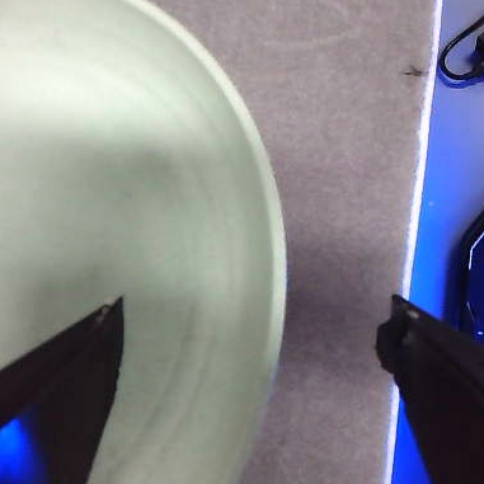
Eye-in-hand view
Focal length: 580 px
[request] How far must you still advance to be level with the green plate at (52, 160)?
(A) 7.3 centimeters (B) 11.7 centimeters (C) 2.8 centimeters (D) 4.5 centimeters
[reply] A
[request] To point the jaws dead-on at the green plate, how much should they move horizontally and vertically in the gripper's own frame?
(A) left: 6.9 centimeters; up: 1.6 centimeters (B) right: 6.9 centimeters; up: 1.6 centimeters
[reply] A
